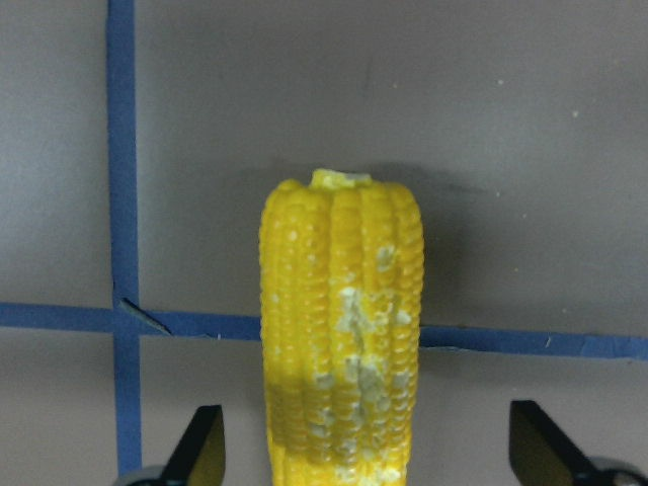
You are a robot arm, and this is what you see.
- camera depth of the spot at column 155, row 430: 19.2 centimeters.
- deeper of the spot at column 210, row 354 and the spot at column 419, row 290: The spot at column 210, row 354.
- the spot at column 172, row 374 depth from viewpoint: 18.7 centimeters.
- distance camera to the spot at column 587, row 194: 17.5 centimeters.
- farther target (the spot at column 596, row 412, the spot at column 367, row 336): The spot at column 596, row 412.
